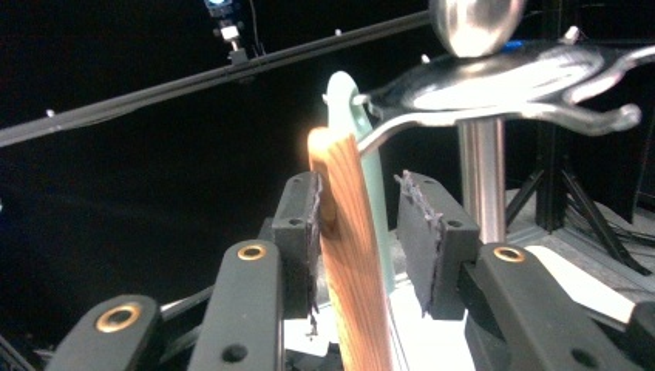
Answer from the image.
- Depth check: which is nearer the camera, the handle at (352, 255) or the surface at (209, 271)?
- The handle at (352, 255) is closest.
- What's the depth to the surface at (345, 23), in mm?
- Its depth is about 1034mm.
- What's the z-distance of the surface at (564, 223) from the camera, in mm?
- Maybe 1443mm.
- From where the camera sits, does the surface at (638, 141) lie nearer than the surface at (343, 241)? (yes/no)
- no
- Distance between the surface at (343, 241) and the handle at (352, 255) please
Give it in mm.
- 7mm
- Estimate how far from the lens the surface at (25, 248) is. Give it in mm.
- 1071mm from the camera.
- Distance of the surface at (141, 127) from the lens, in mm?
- Approximately 1017mm.
